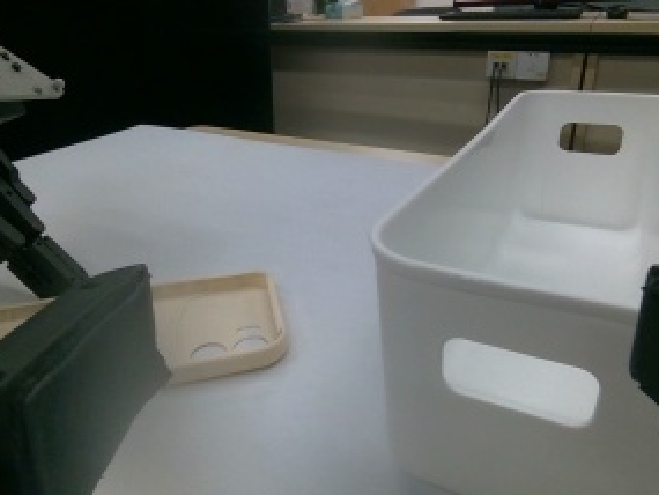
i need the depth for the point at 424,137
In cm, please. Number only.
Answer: 164.3
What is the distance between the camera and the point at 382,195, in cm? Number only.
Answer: 43.8
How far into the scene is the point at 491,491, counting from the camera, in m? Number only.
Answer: 0.163
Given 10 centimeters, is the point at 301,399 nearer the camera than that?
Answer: No
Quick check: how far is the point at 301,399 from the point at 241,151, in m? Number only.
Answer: 0.406
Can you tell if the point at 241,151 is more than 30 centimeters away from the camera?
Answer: Yes
